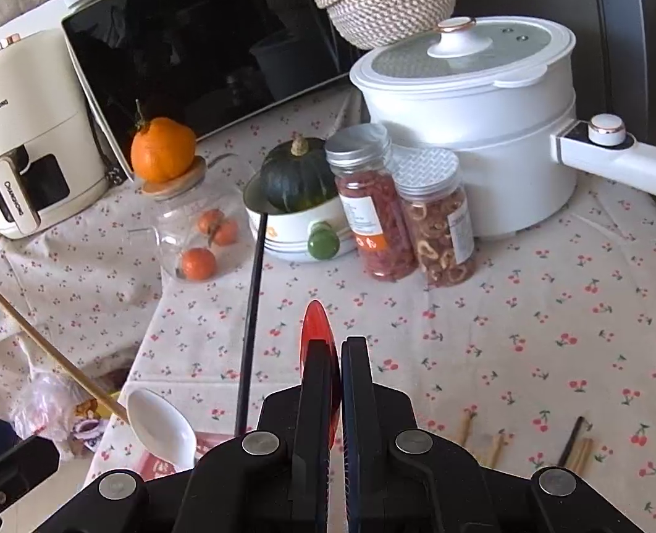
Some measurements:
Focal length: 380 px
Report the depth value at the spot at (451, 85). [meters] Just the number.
0.342
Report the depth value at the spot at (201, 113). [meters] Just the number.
0.598
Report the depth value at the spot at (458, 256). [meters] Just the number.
0.404
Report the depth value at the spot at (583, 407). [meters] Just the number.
0.286
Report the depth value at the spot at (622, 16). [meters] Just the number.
0.427
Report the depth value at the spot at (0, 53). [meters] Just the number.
0.483
